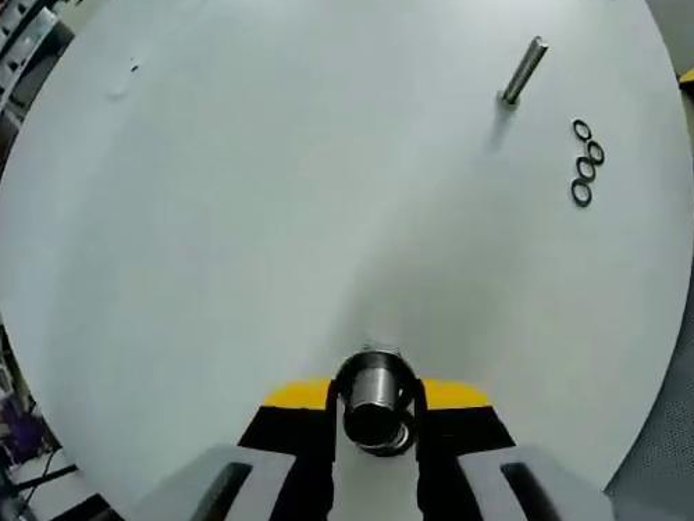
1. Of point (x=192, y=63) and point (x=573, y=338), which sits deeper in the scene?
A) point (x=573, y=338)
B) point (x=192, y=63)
B)
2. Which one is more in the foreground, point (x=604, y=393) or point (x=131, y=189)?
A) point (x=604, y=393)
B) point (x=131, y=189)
A)
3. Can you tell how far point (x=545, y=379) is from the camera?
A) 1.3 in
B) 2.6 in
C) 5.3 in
C)
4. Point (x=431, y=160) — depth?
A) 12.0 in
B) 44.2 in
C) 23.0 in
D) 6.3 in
D)
